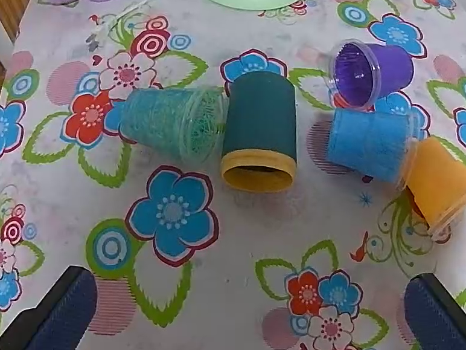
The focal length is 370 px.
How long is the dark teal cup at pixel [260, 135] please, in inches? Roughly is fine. 5 inches.
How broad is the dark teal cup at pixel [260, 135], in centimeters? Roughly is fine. 7 centimeters.
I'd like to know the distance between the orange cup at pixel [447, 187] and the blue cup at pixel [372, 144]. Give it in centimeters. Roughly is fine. 8 centimeters.
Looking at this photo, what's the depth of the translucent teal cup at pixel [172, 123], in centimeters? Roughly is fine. 31 centimeters.
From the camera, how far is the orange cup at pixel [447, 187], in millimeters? 301 millimeters.
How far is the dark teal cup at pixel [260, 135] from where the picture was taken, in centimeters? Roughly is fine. 32 centimeters.
